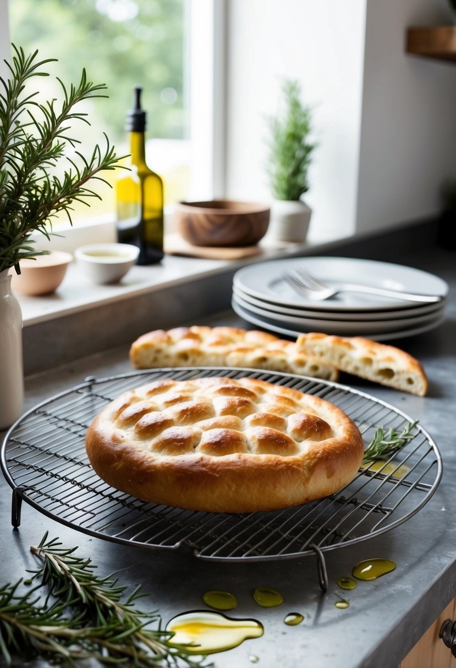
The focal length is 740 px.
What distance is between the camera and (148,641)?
582 millimetres

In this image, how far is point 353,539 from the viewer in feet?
2.26

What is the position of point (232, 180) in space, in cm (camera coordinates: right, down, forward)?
(1, -45, 215)

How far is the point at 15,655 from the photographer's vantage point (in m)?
0.59

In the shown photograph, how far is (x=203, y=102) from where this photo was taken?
2.07 m

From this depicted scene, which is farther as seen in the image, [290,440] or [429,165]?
[429,165]

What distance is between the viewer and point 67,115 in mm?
862

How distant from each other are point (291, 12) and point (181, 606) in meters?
1.71

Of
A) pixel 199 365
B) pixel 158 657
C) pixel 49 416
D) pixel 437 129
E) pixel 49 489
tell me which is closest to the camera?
pixel 158 657

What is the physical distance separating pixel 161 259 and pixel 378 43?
860 millimetres

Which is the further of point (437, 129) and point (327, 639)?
point (437, 129)

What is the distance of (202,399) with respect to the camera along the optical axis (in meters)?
0.88

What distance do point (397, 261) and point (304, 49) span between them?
0.71 metres

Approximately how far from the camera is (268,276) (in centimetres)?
155

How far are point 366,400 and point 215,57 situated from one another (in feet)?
4.10

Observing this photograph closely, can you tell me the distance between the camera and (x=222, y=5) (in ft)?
6.63

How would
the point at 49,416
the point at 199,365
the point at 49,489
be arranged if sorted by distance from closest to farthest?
the point at 49,489
the point at 49,416
the point at 199,365

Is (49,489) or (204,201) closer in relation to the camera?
(49,489)

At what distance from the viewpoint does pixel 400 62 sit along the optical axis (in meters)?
2.09

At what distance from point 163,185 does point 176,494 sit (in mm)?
1005

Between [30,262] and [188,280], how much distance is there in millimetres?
363

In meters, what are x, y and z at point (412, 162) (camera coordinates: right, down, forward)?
(0.58, -0.54, 2.33)

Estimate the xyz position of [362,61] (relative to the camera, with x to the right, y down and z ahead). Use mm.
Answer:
(347, -703, 1906)
